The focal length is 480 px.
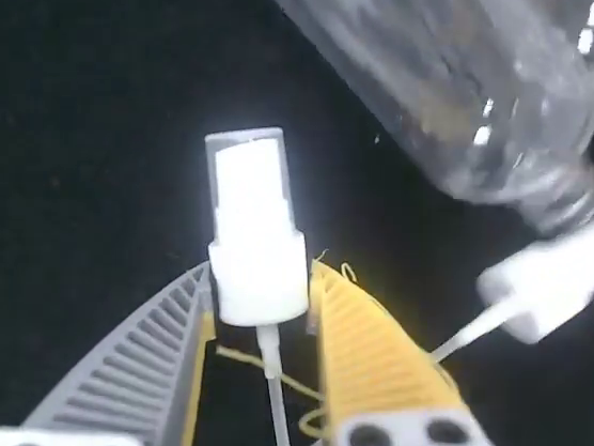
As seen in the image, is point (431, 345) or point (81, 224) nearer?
point (81, 224)

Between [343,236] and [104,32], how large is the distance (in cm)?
8.6

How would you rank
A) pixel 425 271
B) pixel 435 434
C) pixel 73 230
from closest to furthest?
pixel 435 434
pixel 73 230
pixel 425 271

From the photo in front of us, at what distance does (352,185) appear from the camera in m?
0.145

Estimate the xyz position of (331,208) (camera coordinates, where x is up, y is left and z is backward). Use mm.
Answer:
(4, -10, -144)

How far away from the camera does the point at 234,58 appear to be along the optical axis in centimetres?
13.2

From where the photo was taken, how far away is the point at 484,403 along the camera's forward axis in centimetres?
16.4

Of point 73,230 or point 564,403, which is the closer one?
point 73,230

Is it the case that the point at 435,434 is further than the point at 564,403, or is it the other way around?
the point at 564,403

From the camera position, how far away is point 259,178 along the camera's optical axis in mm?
119

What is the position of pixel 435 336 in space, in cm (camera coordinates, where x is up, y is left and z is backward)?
(-3.6, -4.4, -15.7)

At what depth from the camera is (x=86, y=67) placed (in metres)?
0.122

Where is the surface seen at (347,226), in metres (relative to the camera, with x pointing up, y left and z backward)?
(-0.001, -0.015, -0.146)

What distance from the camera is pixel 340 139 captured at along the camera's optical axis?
0.468 ft

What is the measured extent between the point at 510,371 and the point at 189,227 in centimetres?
11.6

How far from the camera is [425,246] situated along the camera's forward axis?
15.3cm

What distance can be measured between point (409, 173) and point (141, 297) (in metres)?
0.087

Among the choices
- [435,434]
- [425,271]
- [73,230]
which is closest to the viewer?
[435,434]

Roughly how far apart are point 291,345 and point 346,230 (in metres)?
0.038

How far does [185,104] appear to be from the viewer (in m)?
0.130

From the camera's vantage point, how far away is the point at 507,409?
167 mm

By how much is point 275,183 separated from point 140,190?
0.038 metres

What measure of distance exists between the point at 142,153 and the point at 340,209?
59mm
